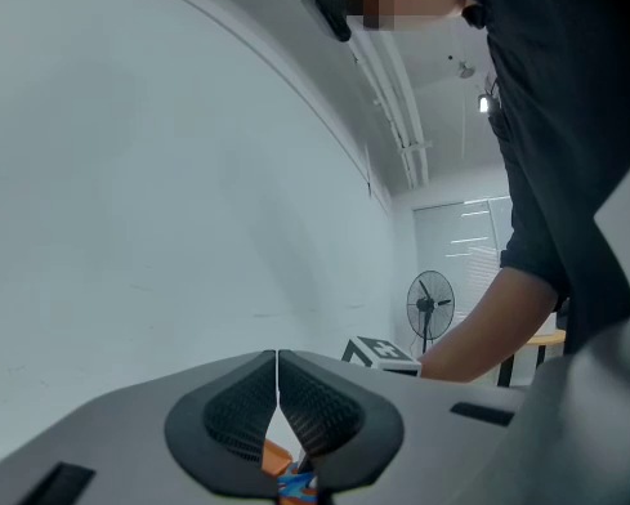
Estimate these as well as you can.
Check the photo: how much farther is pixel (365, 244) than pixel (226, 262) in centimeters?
~96.4 centimeters

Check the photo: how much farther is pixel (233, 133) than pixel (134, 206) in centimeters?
~21.9 centimeters

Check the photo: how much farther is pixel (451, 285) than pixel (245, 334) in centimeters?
~178.9 centimeters

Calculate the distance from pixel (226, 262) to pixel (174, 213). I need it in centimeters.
~16.2 centimeters

